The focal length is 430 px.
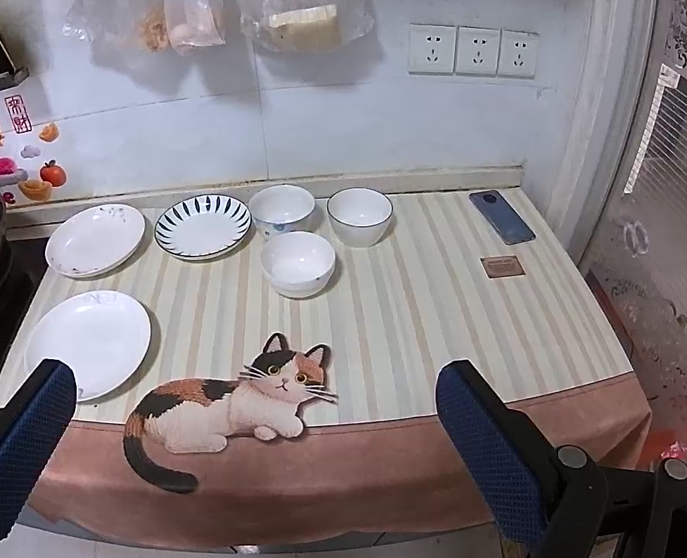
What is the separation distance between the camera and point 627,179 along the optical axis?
699 millimetres

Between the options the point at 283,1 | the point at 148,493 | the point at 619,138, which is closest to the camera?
the point at 148,493

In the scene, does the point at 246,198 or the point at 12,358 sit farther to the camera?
the point at 246,198

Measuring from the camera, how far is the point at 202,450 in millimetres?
491

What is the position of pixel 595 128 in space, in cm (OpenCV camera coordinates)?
(47.7, -25.2, 66.9)

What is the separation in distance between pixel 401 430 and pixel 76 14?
74.4 cm

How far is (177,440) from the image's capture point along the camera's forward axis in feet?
1.629

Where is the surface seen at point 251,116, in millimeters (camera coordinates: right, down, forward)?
(-158, -290, 727)

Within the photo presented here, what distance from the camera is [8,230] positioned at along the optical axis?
30.31 inches

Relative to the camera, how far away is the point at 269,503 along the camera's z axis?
475mm

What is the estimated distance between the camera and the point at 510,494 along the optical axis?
0.264ft

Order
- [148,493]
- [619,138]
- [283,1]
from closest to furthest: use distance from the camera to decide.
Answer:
[148,493]
[283,1]
[619,138]

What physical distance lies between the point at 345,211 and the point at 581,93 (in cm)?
50.4

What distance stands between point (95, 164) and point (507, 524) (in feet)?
2.895

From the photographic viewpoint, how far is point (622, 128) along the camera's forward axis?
2.126 ft

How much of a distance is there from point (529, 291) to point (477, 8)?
491 mm

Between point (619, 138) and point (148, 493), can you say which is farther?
point (619, 138)

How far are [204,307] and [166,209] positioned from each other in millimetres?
287

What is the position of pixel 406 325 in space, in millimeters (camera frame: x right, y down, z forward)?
(95, 70, 648)

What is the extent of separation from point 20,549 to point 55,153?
121.9cm

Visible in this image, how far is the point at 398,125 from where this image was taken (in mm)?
786

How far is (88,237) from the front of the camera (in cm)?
76.2

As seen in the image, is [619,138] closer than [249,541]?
No
